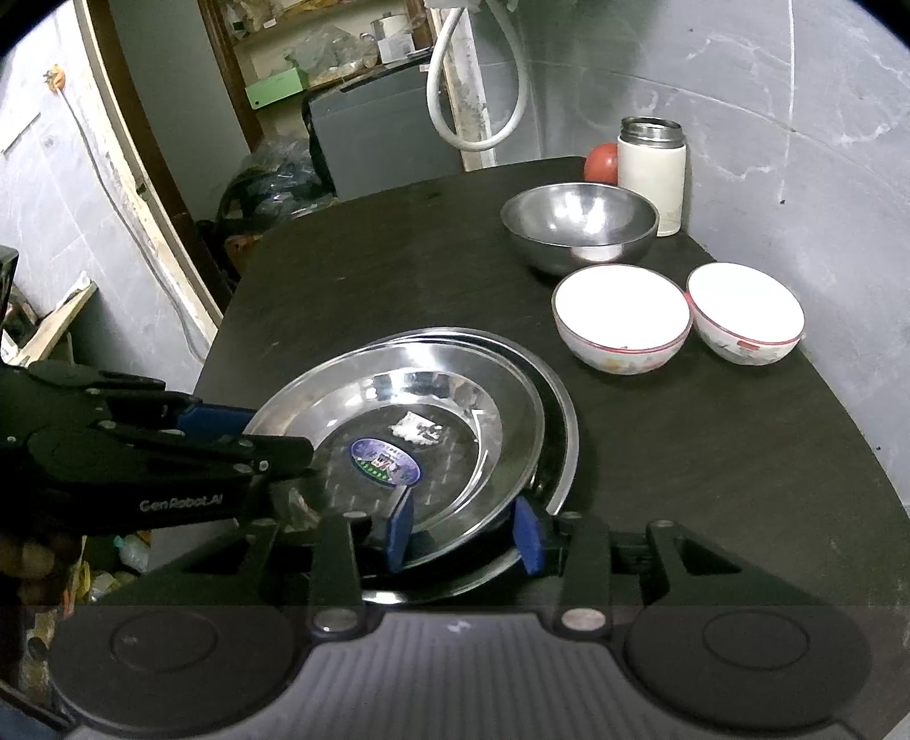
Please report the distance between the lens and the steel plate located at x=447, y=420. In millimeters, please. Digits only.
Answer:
211
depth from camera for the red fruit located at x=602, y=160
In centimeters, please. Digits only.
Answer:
38.1
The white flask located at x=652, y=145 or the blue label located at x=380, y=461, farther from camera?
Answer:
white flask
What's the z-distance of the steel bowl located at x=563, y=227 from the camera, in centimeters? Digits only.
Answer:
34.1
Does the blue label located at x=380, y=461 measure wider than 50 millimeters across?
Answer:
no
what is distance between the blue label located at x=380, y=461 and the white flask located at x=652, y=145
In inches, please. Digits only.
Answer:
13.2
